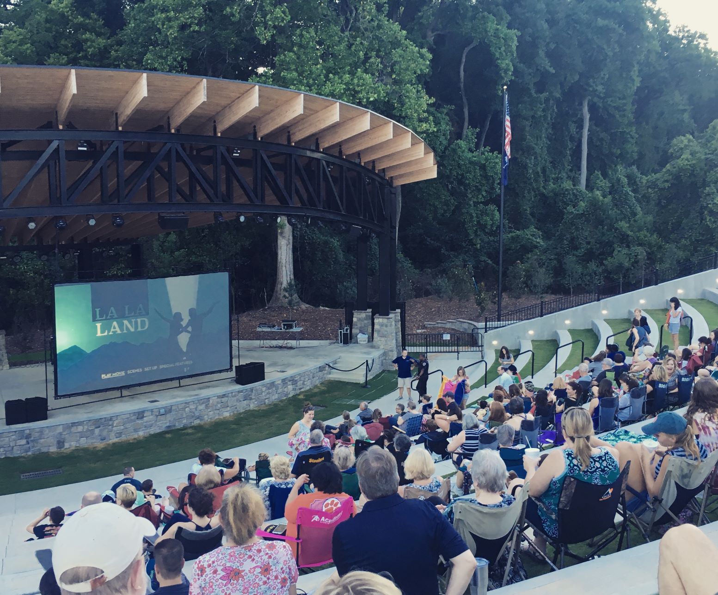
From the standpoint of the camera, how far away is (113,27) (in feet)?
110

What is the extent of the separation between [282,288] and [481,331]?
1106cm

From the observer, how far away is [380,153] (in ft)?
64.4

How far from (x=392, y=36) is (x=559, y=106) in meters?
17.9

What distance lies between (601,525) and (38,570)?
5.10 meters

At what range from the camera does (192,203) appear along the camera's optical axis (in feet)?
48.2

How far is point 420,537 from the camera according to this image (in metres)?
3.64

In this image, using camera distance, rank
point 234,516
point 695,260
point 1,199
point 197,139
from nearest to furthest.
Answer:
point 234,516 → point 1,199 → point 197,139 → point 695,260

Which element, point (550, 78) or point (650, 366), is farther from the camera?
point (550, 78)

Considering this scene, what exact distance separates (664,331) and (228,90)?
1512cm

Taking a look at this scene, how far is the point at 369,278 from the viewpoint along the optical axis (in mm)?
35344

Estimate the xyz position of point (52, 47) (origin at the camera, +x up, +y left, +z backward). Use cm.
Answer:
(1108, 1360, -3066)

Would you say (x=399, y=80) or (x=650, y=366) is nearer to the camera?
(x=650, y=366)

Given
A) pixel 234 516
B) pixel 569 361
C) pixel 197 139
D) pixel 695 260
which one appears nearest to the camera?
pixel 234 516

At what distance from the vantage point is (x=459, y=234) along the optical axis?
1513 inches

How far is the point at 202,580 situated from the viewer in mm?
3656

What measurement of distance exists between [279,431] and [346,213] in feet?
21.4

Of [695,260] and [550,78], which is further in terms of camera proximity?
[550,78]

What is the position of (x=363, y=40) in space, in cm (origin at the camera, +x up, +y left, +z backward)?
(1082, -19, -2912)

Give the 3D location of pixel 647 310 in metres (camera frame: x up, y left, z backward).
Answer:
(-0.48, -10.27, -24.56)

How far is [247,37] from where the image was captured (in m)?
29.7

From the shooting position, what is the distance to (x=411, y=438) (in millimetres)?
11492

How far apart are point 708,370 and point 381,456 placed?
741 centimetres
